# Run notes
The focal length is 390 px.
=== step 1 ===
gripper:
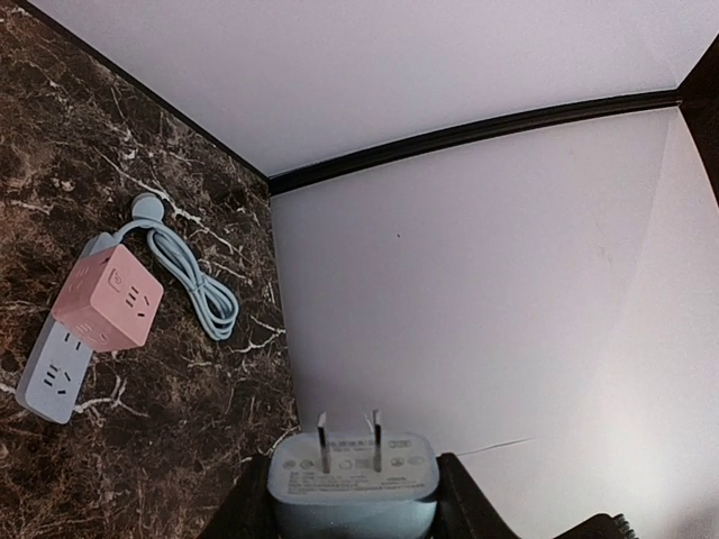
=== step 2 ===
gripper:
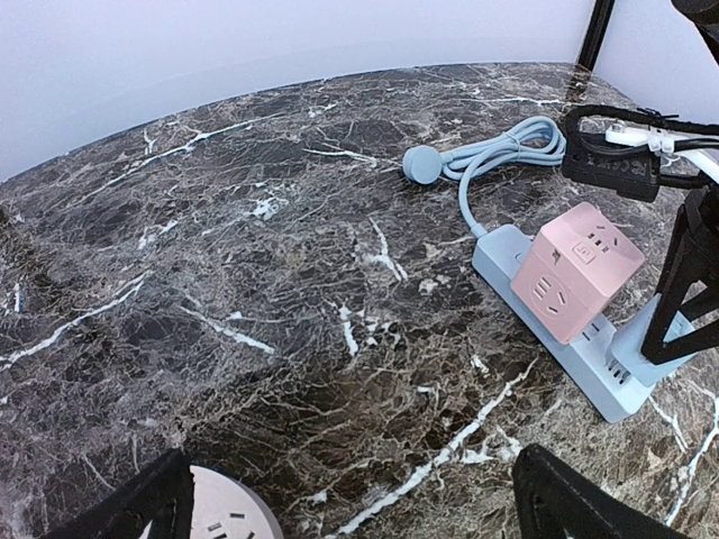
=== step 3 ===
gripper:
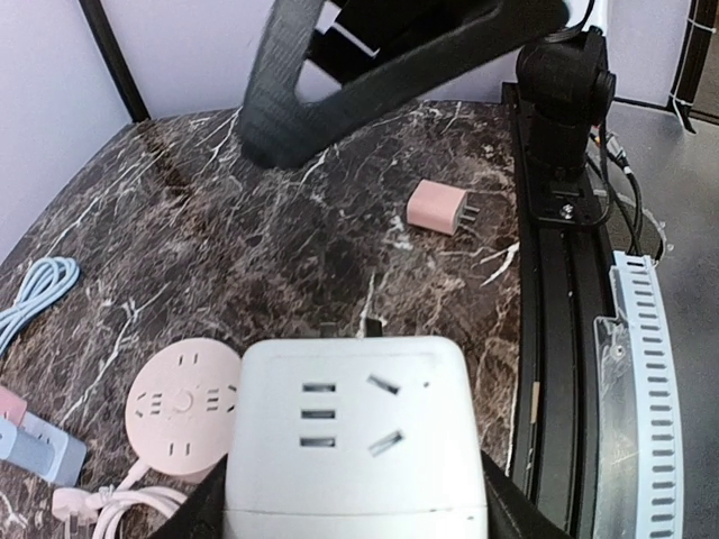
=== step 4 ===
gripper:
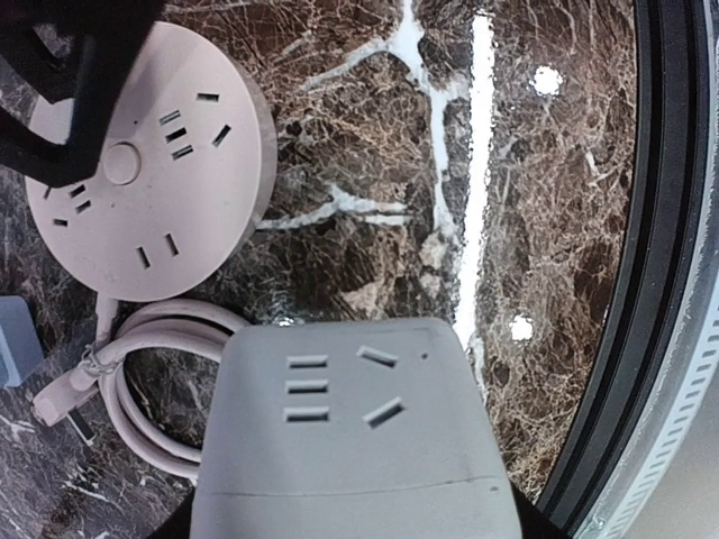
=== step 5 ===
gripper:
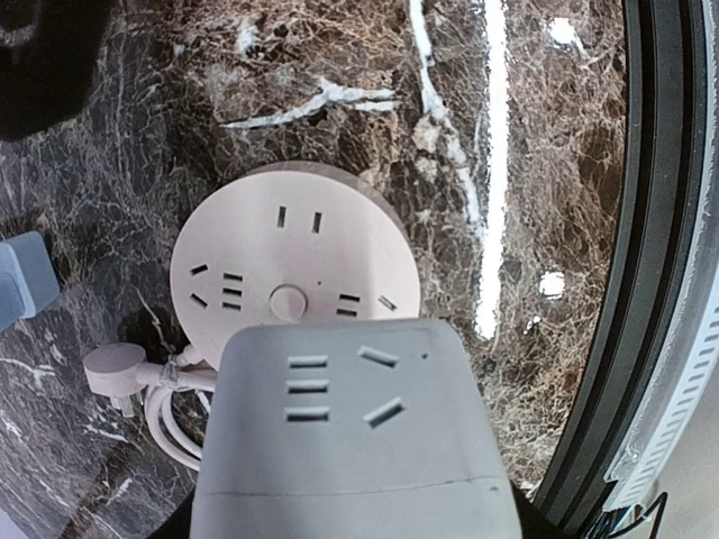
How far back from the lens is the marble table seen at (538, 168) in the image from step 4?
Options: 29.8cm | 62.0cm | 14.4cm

14.4cm

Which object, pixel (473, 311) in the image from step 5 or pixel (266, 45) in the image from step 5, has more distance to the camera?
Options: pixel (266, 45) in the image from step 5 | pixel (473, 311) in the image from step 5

pixel (473, 311) in the image from step 5

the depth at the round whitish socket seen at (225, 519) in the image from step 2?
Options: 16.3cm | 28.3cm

16.3cm

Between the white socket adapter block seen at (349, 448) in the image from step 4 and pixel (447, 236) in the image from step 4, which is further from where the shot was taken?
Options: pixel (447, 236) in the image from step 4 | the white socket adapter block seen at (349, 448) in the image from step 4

pixel (447, 236) in the image from step 4

